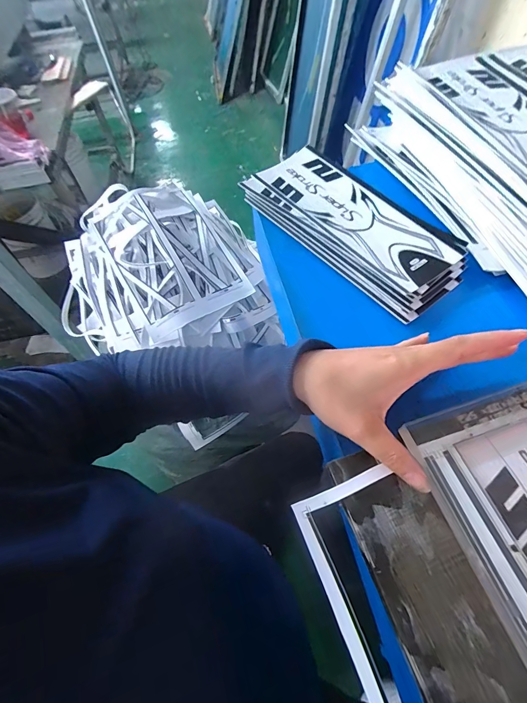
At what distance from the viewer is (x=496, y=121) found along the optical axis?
37.4 cm

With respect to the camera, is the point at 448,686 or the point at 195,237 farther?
the point at 195,237

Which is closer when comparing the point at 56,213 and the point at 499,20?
the point at 499,20

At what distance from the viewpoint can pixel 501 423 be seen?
10.31 inches

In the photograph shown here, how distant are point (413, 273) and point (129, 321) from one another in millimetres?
555

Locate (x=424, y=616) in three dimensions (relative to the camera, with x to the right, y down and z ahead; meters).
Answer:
(0.101, 0.165, 0.216)

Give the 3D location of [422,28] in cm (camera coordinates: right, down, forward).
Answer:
(58.6, -119.2, 128.0)

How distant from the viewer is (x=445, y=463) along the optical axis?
253 mm

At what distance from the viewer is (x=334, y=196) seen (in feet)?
1.438

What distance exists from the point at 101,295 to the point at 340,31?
168.8 cm

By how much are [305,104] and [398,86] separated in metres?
1.870

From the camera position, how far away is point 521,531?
227 mm

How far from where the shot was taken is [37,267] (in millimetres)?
1977

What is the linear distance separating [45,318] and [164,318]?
20.48 inches

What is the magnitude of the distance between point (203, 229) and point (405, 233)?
1.653 feet

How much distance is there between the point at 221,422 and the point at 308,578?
0.345 m

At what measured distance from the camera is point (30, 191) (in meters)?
1.895

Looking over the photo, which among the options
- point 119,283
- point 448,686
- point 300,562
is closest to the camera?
point 448,686

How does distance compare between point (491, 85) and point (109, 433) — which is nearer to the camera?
point (109, 433)

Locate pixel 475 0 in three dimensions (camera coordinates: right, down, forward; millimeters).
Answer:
(719, -1194, 1179)

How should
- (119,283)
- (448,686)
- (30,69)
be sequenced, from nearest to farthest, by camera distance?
(448,686) < (119,283) < (30,69)

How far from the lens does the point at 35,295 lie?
90.4 centimetres

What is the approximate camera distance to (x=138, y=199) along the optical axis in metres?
0.711
